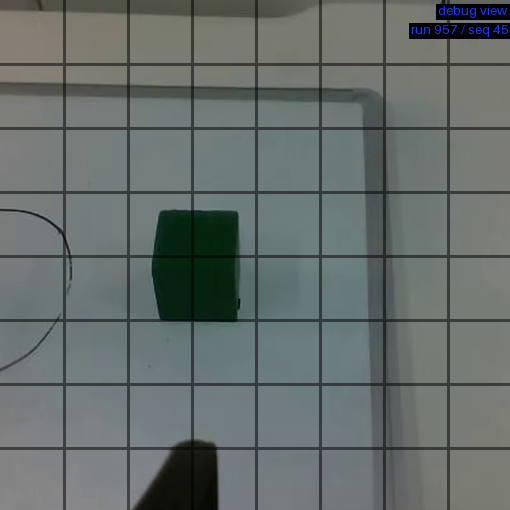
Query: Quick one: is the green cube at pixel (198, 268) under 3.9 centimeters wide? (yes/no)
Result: no
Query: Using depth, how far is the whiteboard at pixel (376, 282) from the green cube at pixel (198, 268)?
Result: 12 centimeters
